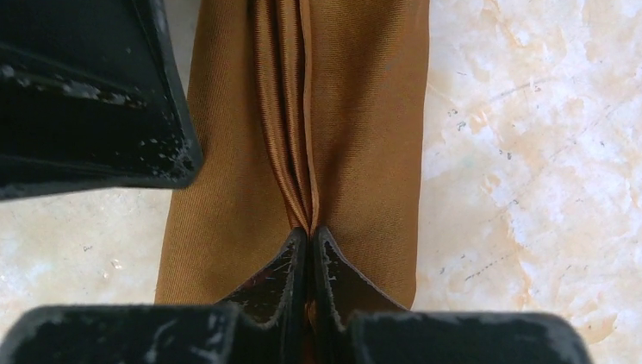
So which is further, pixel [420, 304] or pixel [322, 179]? pixel [420, 304]
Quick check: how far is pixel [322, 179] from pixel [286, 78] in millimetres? about 41 mm
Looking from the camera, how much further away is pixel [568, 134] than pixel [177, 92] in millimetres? about 74 mm
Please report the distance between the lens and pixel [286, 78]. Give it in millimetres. about 139 mm
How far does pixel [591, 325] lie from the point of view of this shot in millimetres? about 194 mm
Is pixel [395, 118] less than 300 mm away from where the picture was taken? yes
